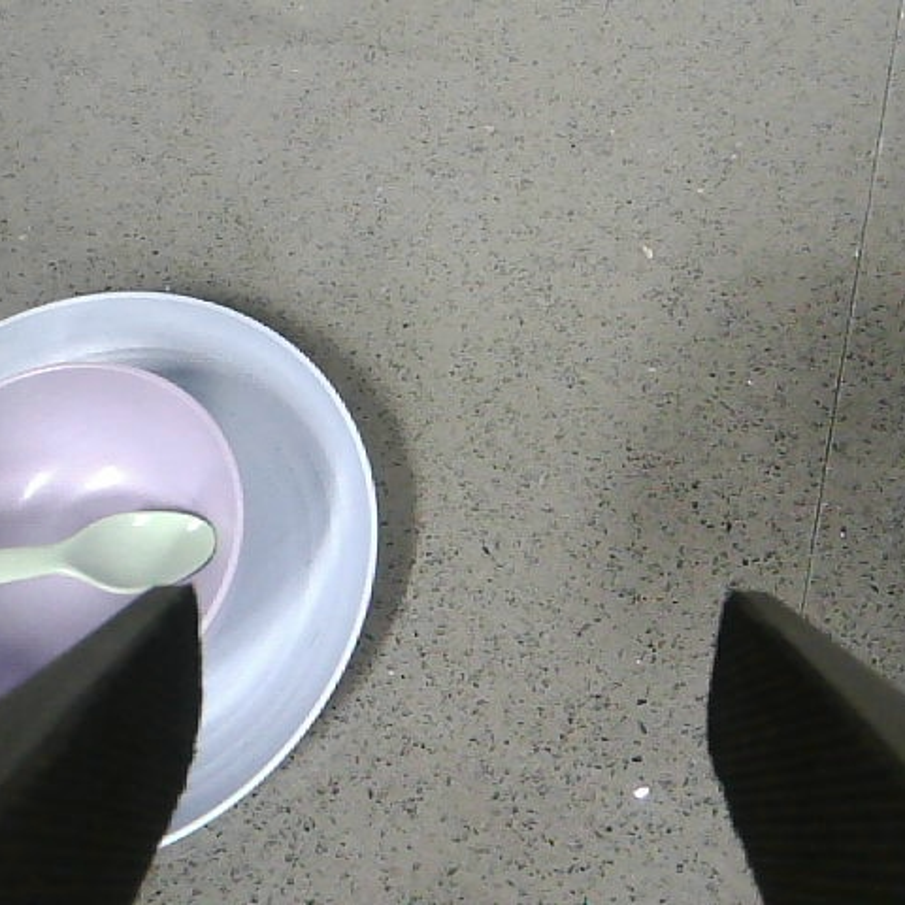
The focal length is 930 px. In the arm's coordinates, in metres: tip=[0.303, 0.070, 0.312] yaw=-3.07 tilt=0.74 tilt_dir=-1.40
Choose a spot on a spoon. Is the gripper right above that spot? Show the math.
Spoon: pixel (131, 551)
Going straight down, the gripper lands at: (507, 737)
Error right in the picture ≈ -0.145 m
Error up in the picture ≈ 0.067 m
Picture right, in the arm's axes = (cos(yaw), sin(yaw)) = (cos(-3.07), sin(-3.07)) = (-0.997, -0.072)
Picture up, in the arm's axes = (-sin(yaw), cos(yaw)) = (0.072, -0.997)
Move = error right · picture right + error up · picture up = -0.145 · (-0.997, -0.072) + 0.067 · (0.072, -0.997) = (0.149, -0.056) m
New position = tip + move = (0.303, 0.070) + (0.149, -0.056) = (0.452, 0.014) m
Distance to move = √(0.149² + (-0.056)²) = 0.159 m
Lined up (within 0.02 m)? 0.159 ≥ 0.02, so no
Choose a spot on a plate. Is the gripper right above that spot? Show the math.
Plate: pixel (281, 636)
Going straight down, the gripper lands at: (507, 737)
Error right in the picture ≈ -0.087 m
Error up in the picture ≈ 0.036 m
Picture right, in the arm's axes = (cos(yaw), sin(yaw)) = (cos(-3.07), sin(-3.07)) = (-0.997, -0.072)
Picture up, in the arm's axes = (-sin(yaw), cos(yaw)) = (0.072, -0.997)
Move = error right · picture right + error up · picture up = -0.087 · (-0.997, -0.072) + 0.036 · (0.072, -0.997) = (0.089, -0.030) m
New position = tip + move = (0.303, 0.070) + (0.089, -0.030) = (0.392, 0.040) m
Distance to move = √(0.089² + (-0.030)²) = 0.094 m
Lined up (within 0.02 m)? 0.094 ≥ 0.02, so no
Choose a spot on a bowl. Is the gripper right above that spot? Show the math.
Bowl: pixel (59, 447)
Going straight down, the gripper lands at: (507, 737)
Error right in the picture ≈ -0.181 m
Error up in the picture ≈ 0.110 m
Picture right, in the arm's axes = (cos(yaw), sin(yaw)) = (cos(-3.07), sin(-3.07)) = (-0.997, -0.072)
Picture up, in the arm's axes = (-sin(yaw), cos(yaw)) = (0.072, -0.997)
Move = error right · picture right + error up · picture up = -0.181 · (-0.997, -0.072) + 0.110 · (0.072, -0.997) = (0.188, -0.097) m
New position = tip + move = (0.303, 0.070) + (0.188, -0.097) = (0.491, -0.027) m
Distance to move = √(0.188² + (-0.097)²) = 0.212 m
Lined up (within 0.02 m)? 0.212 ≥ 0.02, so no
